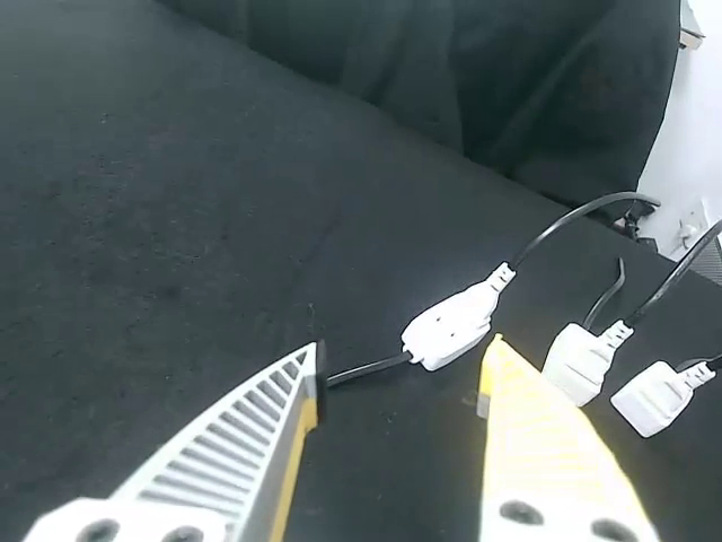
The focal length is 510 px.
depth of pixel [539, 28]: 0.422 metres
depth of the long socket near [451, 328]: 0.287 metres
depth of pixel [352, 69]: 0.472 metres
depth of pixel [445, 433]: 0.266 metres
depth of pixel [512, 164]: 0.513 metres
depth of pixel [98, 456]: 0.209 metres
